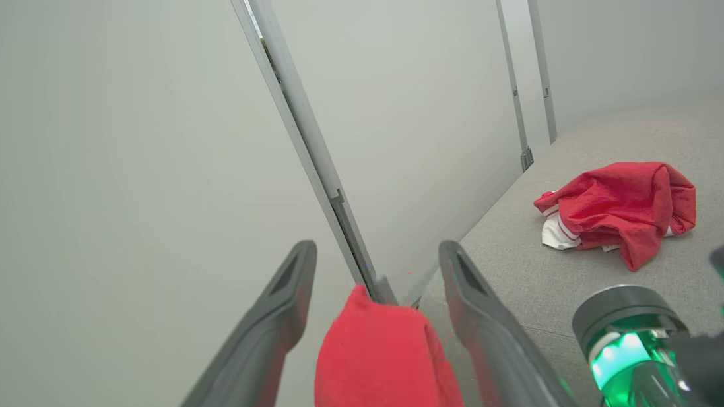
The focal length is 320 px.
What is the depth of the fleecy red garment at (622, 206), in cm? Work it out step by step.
Real span ≈ 13.3 cm
Opposite edges: (594, 170), (656, 251)
Span in the image = √((656 - 594)² + (251 - 170)²) = 102 px
Depth = focal length · real span / span in the image = 320 · 13.3 / 102 = 41.7 cm
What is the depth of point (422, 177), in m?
0.976
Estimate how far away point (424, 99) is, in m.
0.969
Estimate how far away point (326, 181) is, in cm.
72.8
